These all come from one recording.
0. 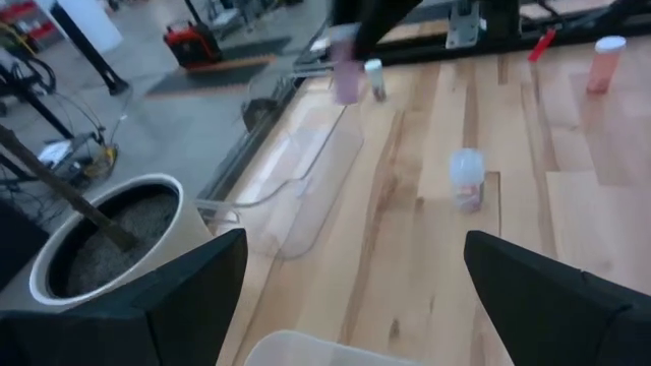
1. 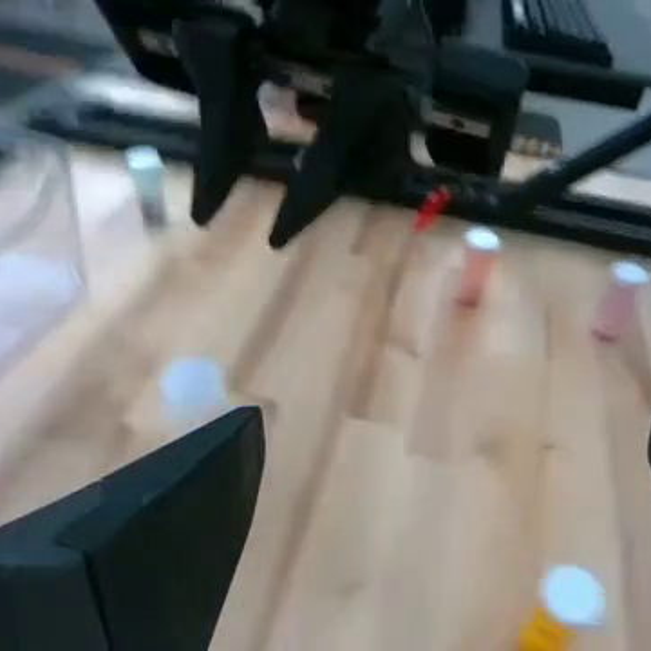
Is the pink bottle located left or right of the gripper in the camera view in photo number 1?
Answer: right
